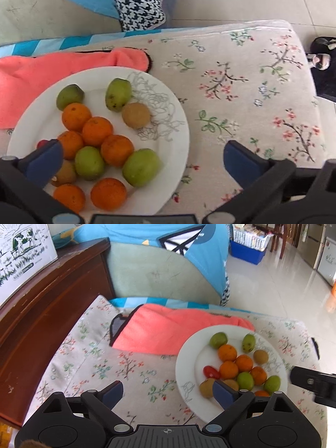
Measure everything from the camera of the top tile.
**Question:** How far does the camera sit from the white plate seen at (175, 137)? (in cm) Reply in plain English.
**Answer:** The estimated depth of the white plate seen at (175, 137) from the camera is 25.1cm.

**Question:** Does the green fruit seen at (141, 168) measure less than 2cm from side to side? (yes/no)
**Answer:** no

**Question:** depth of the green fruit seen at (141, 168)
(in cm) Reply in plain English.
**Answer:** Seen from the camera, the green fruit seen at (141, 168) lies at a depth of 21.9cm.

